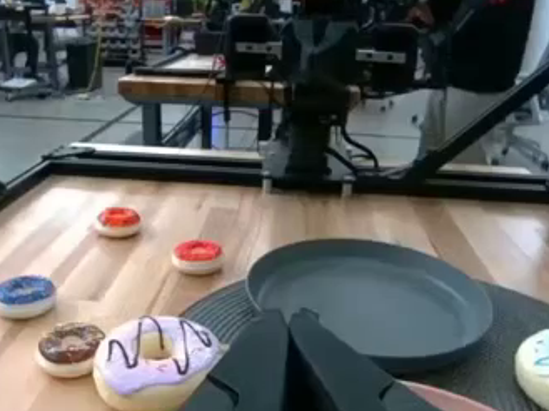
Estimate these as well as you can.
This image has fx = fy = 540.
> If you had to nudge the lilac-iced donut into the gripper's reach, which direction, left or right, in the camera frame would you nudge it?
Right.
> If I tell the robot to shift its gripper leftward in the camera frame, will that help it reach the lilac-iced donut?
Yes.
